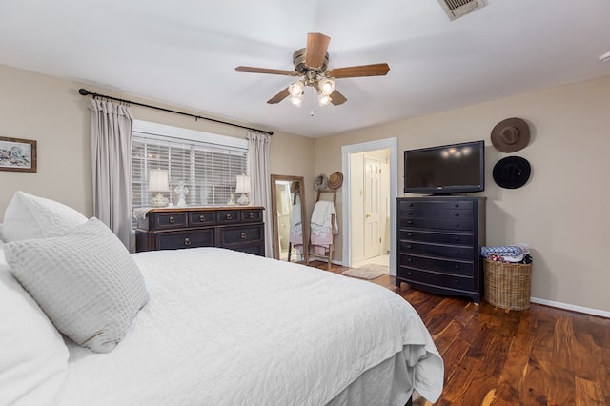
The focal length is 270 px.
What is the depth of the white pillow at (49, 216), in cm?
107.4
